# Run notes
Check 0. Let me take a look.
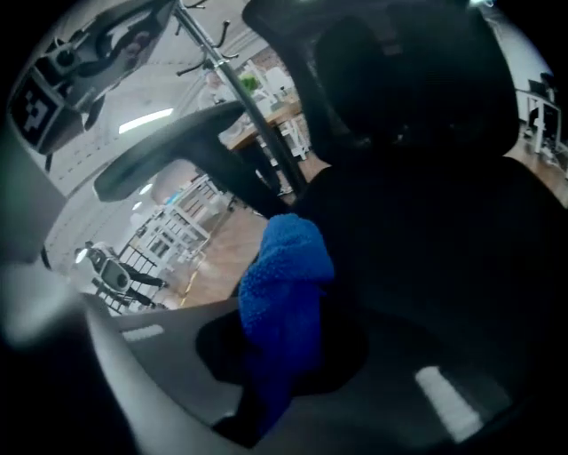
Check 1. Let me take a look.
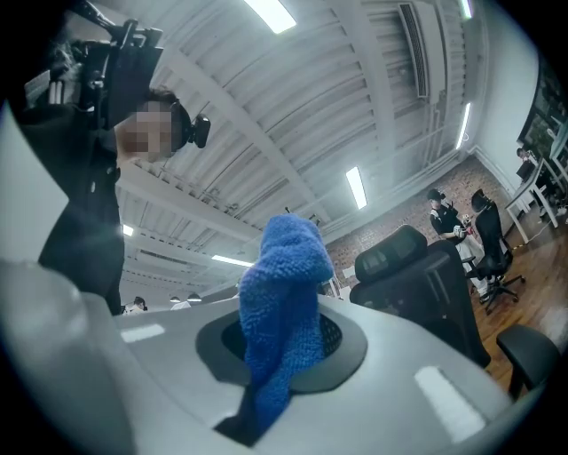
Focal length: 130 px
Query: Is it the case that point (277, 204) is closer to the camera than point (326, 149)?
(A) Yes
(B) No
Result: B
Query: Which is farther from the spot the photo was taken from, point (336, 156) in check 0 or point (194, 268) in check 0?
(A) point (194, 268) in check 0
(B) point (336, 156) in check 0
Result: A
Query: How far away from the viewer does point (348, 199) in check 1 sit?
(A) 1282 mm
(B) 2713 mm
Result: B
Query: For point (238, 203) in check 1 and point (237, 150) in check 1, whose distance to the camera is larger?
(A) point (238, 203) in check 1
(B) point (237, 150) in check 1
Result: A
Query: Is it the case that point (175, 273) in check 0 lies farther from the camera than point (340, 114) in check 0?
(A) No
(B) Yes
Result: B
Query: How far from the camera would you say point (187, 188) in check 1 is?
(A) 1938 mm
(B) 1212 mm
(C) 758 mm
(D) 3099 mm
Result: A
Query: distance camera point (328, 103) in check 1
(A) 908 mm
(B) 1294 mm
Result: B
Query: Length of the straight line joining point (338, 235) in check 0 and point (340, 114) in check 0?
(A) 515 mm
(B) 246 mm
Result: B
